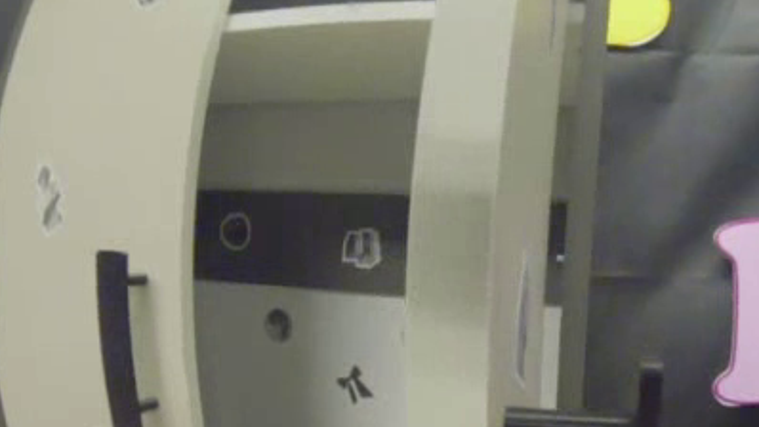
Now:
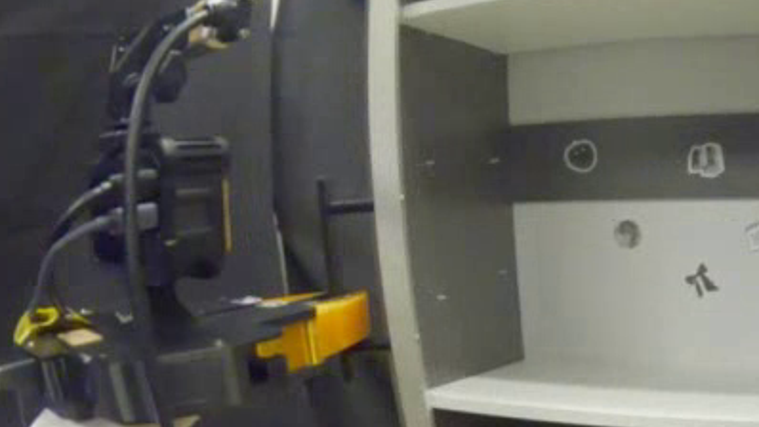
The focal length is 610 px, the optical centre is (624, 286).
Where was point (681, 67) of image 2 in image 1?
[349, 136]
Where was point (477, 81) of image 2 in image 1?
hidden
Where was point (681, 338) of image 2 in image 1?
out of view
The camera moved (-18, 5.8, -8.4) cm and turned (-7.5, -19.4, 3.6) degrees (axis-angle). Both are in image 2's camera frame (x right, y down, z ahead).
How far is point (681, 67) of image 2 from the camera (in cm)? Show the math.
Same point in image 1: (349, 136)
Lens distortion: too large to triangulate
Depth by eye ≈ 75.3 cm
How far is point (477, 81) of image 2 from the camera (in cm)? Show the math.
Same point in image 1: hidden, so can't triangulate
Depth by eye ≈ 71.3 cm
